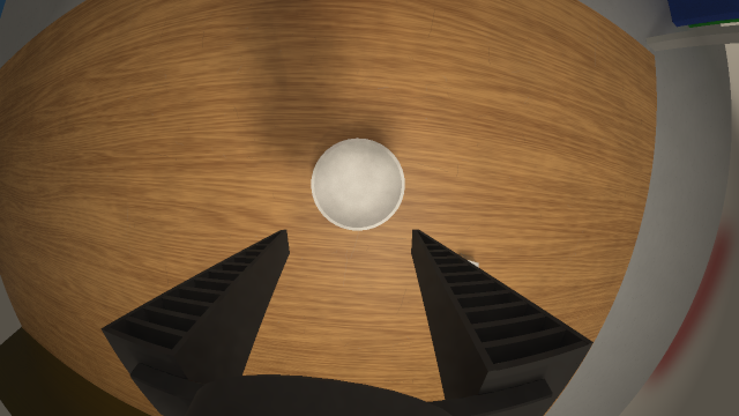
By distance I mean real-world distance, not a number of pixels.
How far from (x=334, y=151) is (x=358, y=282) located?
0.497 ft

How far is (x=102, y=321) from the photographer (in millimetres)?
317

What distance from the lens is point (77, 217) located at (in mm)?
264

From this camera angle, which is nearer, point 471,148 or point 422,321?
point 471,148

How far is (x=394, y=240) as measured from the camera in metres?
0.296

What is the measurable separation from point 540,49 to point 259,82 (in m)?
0.329

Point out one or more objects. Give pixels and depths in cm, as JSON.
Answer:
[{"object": "bowl", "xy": [358, 184], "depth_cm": 27.4}]

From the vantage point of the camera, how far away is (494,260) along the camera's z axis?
0.311 m

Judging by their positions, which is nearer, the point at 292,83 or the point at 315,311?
the point at 292,83

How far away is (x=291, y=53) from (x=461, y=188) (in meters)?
0.231

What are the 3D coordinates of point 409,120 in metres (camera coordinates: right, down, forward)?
(0.040, -0.088, 0.264)

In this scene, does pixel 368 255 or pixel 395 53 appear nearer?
pixel 395 53

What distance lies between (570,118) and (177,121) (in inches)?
18.91

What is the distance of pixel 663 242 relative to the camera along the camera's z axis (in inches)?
47.78

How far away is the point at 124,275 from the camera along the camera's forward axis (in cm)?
29.3

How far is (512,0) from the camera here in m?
0.228

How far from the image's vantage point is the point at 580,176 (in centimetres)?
28.9

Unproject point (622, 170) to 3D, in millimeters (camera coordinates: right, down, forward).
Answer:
(397, -59, 291)
